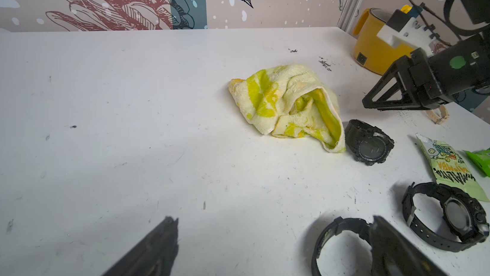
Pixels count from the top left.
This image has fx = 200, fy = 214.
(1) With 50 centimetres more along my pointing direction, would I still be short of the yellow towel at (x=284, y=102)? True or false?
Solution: false
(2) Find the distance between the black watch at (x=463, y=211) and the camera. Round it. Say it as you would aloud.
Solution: twenty-four centimetres
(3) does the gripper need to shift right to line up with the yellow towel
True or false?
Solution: true
